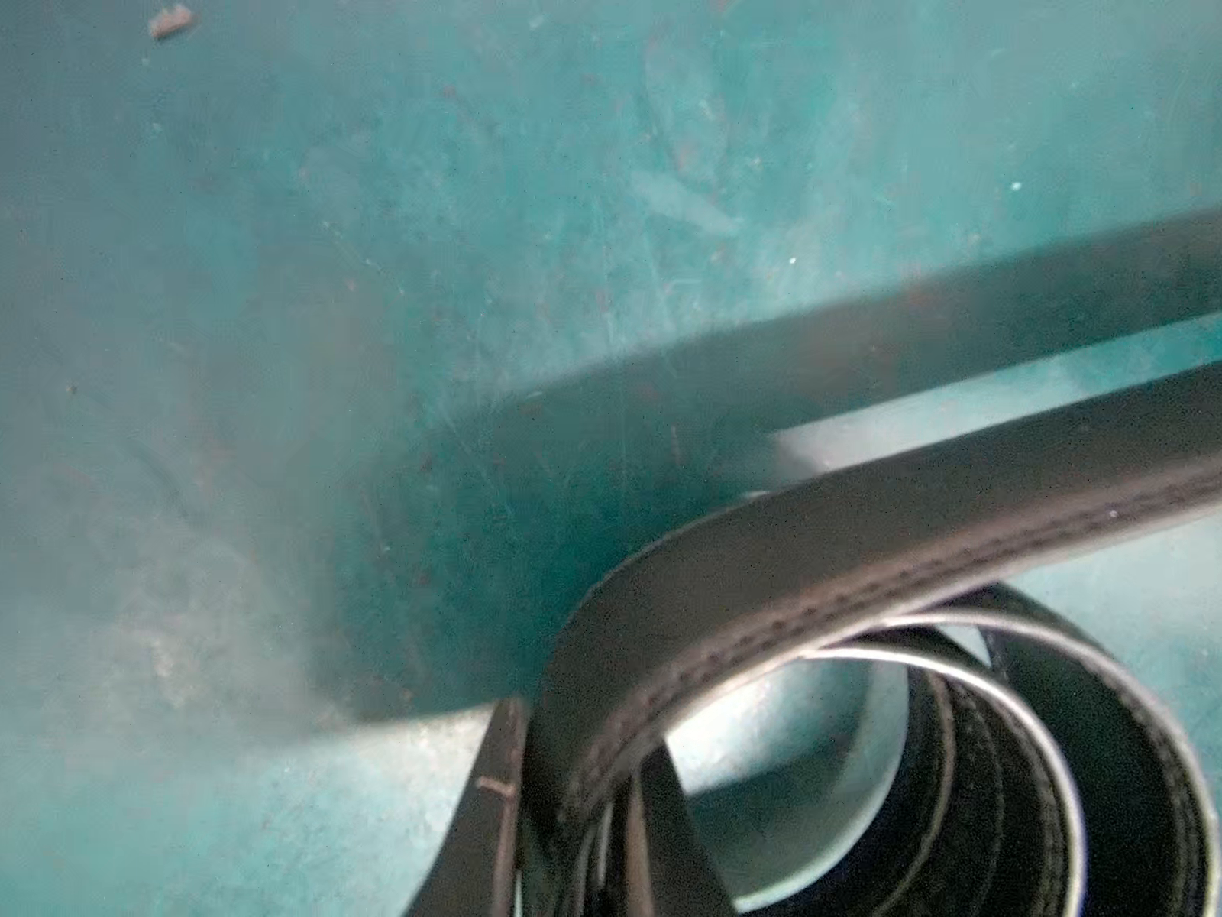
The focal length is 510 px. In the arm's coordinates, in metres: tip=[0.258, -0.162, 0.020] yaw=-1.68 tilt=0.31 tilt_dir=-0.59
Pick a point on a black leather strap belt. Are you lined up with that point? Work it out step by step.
Black leather strap belt: at (1045, 810)
Spot straight below the gripper: (550, 738)
Error right in the picture ≈ 0.094 m
Error up in the picture ≈ -0.016 m
Picture right, in the arm's axes = (cos(yaw), sin(yaw)) = (cos(-1.68), sin(-1.68)) = (-0.109, -0.994)
Picture up, in the arm's axes = (-sin(yaw), cos(yaw)) = (0.994, -0.109)
Move = error right * picture right + error up * picture up = 0.094 * (-0.109, -0.994) + (-0.016) * (0.994, -0.109) = (-0.026, -0.092) m
Goal = tip + move = (0.258, -0.162) + (-0.026, -0.092) = (0.232, -0.254) m
Distance to move = sqrt((-0.026)^2 + (-0.092)^2) = 0.096 m
Lined up (within 0.02 m)? 0.096 >= 0.02, so no
